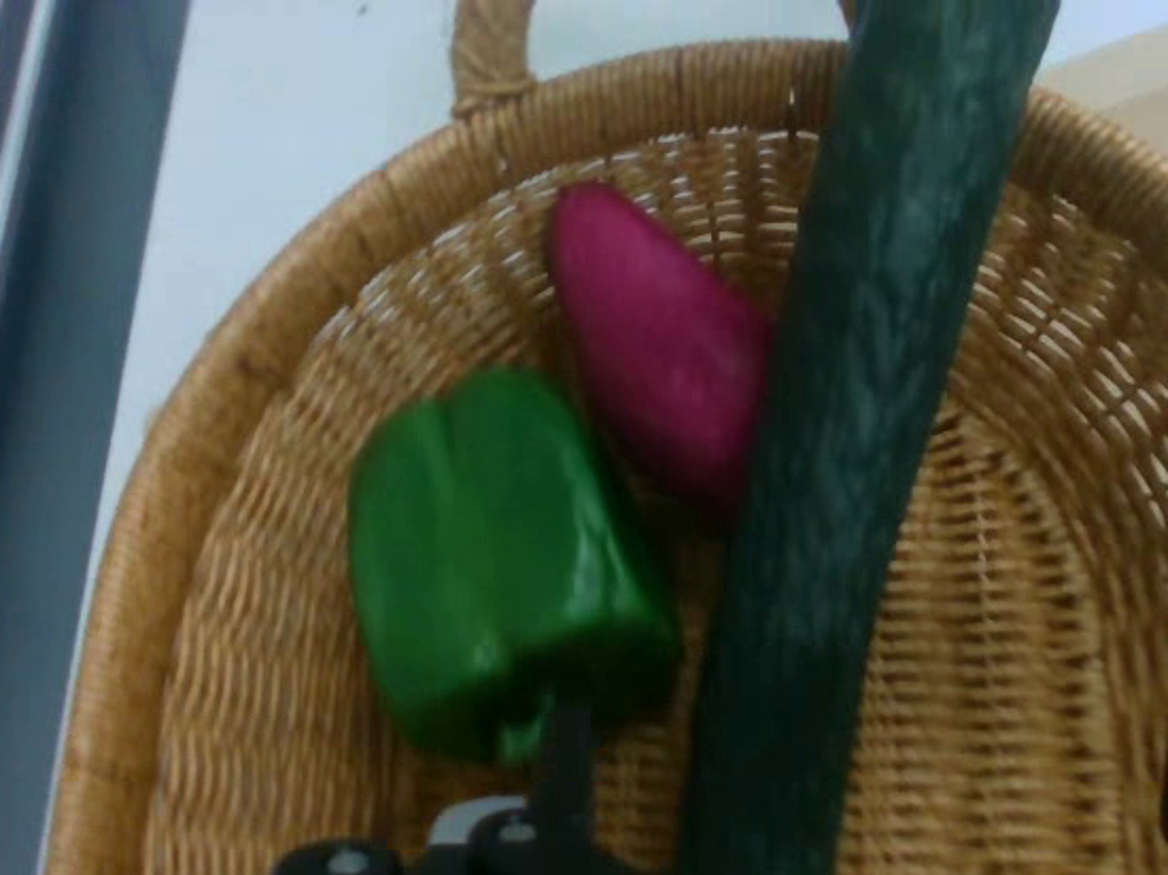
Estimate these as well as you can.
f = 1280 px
Q1. Which direction, right or left, would a robot push the basket at (215, 640) to get it to the magenta vegetable? Answer in JSON.
A1. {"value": "right"}

Q2. In relation to the basket at (215, 640), is the green pepper right or left in the image? Answer in JSON.
A2. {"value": "right"}

Q3. Is the 4 in opening of the gripper too small for the magenta vegetable? Answer in JSON.
A3. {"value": false}

Q4. In this photo, would you say the magenta vegetable is down or up from the basket at (215, 640)? Answer in JSON.
A4. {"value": "up"}

Q5. Answer up or down. In the frame, which way is the green pepper from the magenta vegetable? Answer in JSON.
A5. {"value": "down"}

